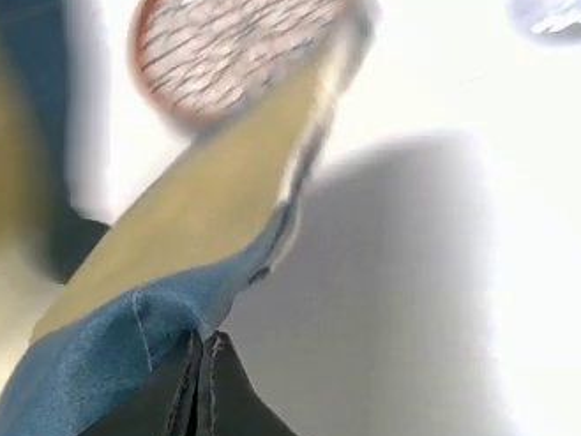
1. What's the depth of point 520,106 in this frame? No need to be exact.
50 centimeters
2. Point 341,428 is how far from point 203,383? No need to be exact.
37 centimeters
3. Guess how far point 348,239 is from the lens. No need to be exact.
51 centimeters
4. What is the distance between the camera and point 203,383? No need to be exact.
11 centimeters
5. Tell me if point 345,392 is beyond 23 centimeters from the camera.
Yes
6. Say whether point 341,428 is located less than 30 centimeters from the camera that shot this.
No
